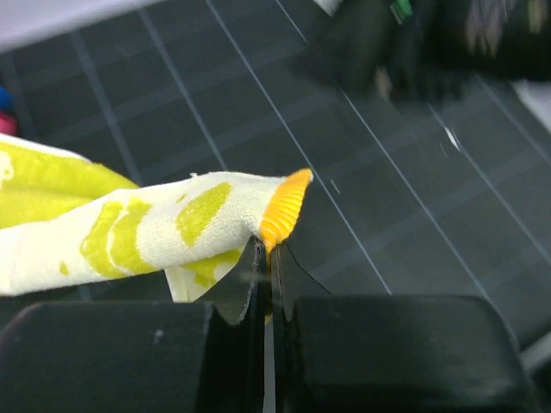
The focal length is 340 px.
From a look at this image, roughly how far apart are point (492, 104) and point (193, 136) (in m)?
0.453

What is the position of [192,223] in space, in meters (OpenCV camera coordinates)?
(-0.042, 0.008, 0.171)

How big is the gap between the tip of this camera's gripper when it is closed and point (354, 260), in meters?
0.292

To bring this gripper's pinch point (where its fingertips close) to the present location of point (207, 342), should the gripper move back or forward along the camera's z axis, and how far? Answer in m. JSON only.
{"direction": "back", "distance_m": 0.113}

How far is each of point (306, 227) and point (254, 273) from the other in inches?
13.01

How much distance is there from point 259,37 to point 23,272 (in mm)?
470

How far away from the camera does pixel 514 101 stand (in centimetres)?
51.8

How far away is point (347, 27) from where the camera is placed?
0.190 meters

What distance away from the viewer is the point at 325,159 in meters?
0.466

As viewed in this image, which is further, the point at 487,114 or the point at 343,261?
the point at 487,114

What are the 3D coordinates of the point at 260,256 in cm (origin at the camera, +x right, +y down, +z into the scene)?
(-0.6, 1.7, 12.2)

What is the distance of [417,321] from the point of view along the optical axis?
0.033 meters

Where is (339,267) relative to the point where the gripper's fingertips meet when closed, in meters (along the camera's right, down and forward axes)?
(0.081, 0.054, 0.267)

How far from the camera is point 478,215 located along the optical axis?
44.9cm

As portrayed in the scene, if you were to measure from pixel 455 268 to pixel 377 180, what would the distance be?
14.9 centimetres

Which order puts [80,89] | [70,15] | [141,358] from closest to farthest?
[141,358] → [80,89] → [70,15]

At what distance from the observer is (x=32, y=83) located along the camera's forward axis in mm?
485

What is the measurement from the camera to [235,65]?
1.685 feet

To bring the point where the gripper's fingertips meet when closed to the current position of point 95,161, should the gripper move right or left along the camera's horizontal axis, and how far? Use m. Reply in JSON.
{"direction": "left", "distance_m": 0.237}

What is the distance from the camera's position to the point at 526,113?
0.511m

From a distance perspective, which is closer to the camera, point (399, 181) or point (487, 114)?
point (399, 181)

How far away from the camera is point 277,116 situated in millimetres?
486

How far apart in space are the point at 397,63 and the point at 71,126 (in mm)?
454

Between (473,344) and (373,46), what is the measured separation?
18.0 centimetres

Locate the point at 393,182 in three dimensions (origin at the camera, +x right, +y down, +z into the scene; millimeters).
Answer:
(159, -35, 459)

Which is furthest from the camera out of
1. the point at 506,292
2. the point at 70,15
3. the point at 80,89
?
the point at 70,15

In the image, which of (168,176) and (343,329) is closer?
(343,329)
